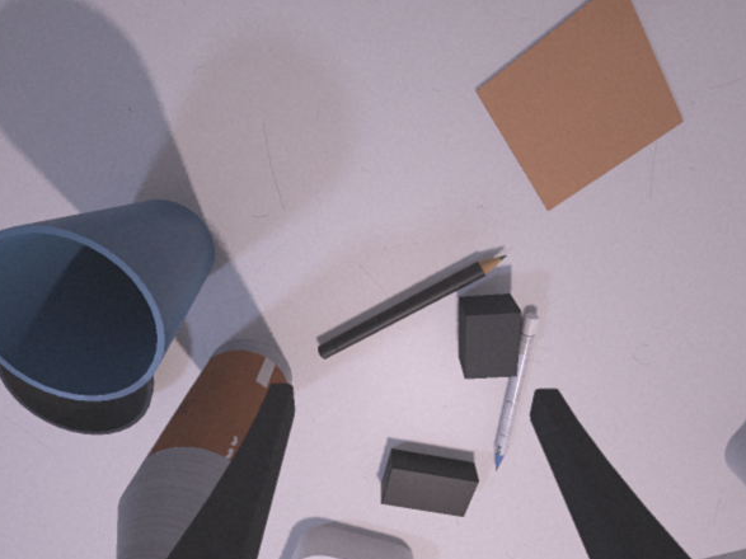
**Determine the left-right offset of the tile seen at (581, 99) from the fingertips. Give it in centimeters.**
right 9.6 centimeters

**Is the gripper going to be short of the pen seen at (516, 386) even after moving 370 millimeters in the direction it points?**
no

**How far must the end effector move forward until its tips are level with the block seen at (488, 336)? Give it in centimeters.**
around 13.1 centimeters

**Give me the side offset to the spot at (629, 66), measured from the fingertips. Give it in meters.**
right 0.117 meters

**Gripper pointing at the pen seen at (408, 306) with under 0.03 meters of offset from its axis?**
no

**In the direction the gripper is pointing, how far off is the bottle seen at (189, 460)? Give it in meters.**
around 0.046 meters

